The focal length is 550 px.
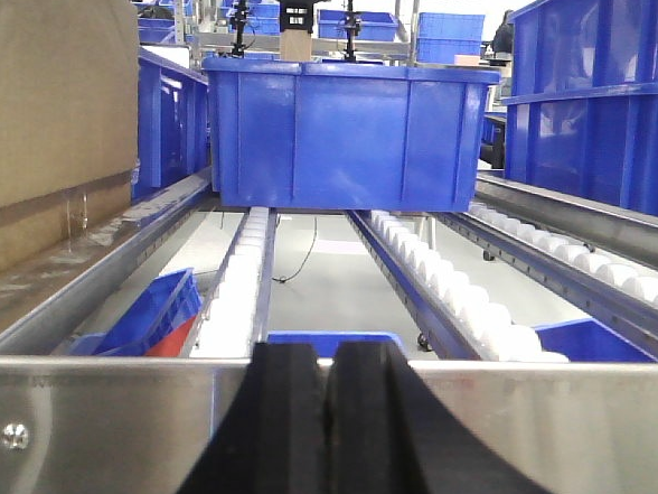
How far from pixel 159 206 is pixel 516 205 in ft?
1.778

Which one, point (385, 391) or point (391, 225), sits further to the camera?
point (391, 225)

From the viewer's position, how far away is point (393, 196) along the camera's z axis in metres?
0.704

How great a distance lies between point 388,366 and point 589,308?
1.267 ft

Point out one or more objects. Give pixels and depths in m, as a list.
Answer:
- rail (107, 438): 0.181 m
- carton (35, 124): 0.334 m
- blue bin (348, 129): 0.677 m

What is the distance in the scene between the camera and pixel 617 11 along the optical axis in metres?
0.715

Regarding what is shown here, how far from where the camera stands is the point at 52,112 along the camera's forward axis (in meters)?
0.353

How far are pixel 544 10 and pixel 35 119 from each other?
81.1 centimetres

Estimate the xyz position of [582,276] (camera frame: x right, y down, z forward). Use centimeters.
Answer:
(20.4, 2.3, 45.5)

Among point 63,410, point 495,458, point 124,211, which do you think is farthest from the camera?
point 124,211

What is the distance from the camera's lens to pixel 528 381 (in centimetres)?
19.3

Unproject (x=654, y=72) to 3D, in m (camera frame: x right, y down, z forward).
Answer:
(0.381, -0.205, 0.656)

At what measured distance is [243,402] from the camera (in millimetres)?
92

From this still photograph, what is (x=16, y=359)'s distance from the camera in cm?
18.1

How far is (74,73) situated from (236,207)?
339 mm

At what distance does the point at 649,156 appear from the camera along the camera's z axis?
2.203 ft

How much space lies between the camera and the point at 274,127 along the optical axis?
2.202ft
